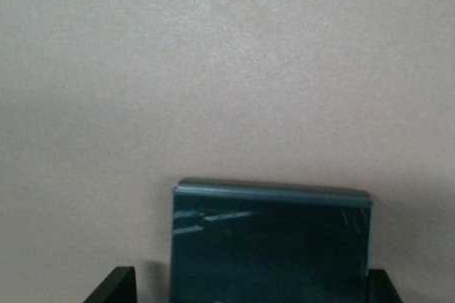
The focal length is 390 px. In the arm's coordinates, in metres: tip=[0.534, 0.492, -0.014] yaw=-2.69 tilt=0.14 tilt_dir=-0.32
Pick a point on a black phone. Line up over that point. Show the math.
Black phone: at (269, 281)
Spot straight below the gripper: (253, 278)
Gap right in the picture ≈ 0.009 m
Gap up in the picture ≈ 0.007 m
Picture right, in the arm's axes = (cos(yaw), sin(yaw)) = (cos(-2.69), sin(-2.69)) = (-0.900, -0.436)
Picture up, in the arm's axes = (-sin(yaw), cos(yaw)) = (0.436, -0.900)
Move = gap right × picture right + gap up × picture up = 0.009 × (-0.900, -0.436) + 0.007 × (0.436, -0.900) = (-0.005, -0.010) m
Target = tip + move = (0.534, 0.492) + (-0.005, -0.010) = (0.529, 0.482) m
Distance to move = √((-0.005)² + (-0.010)²) = 0.011 m
Lined up already (within 0.02 m)? 0.011 < 0.02, so yes
